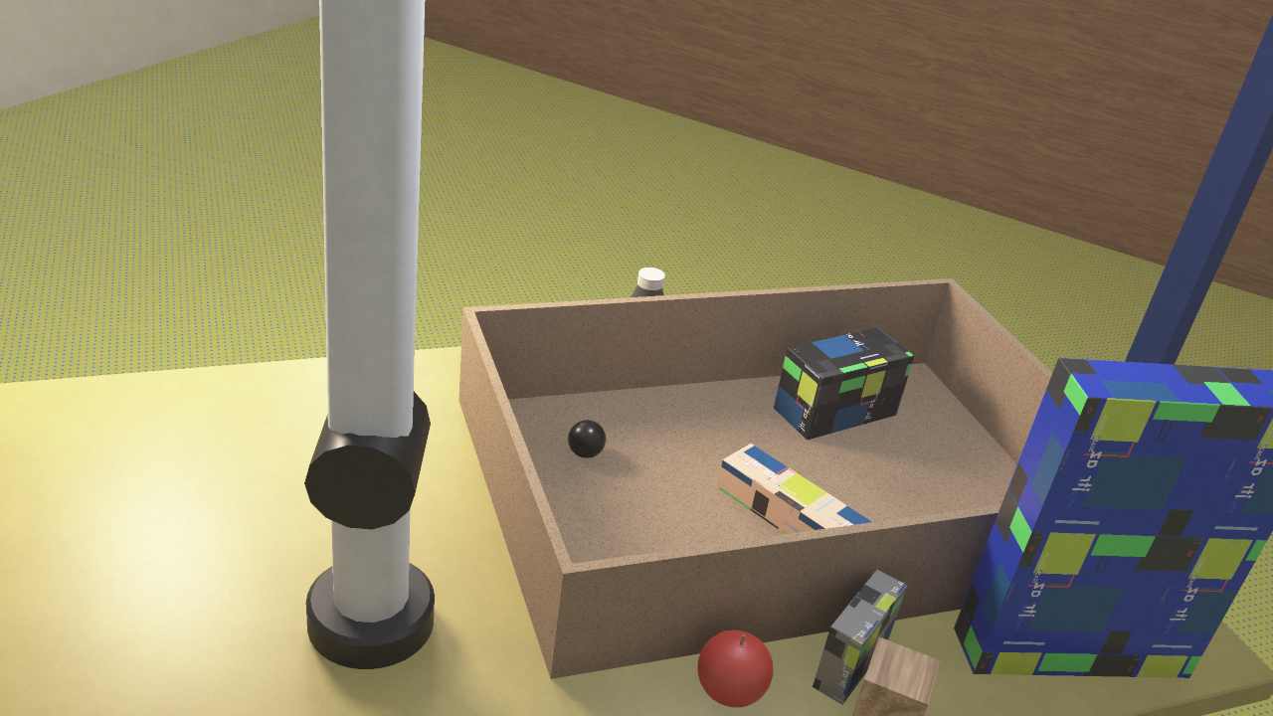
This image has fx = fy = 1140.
the cube at pixel [896, 682] vs the spot at pixel [215, 17] closest: the cube at pixel [896, 682]
greater camera distance (the spot at pixel [1247, 572], the spot at pixel [1219, 147]): the spot at pixel [1219, 147]
the box at pixel [858, 635]–the cube at pixel [896, 682] distance: 2 inches
depth gap the spot at pixel [197, 149] vs the box at pixel [858, 635]: 114 inches
distance between the spot at pixel [1188, 490] and the spot at pixel [542, 566]: 21 inches
the spot at pixel [575, 600] camera range: 36 inches
the spot at pixel [1188, 490] observed depth: 36 inches
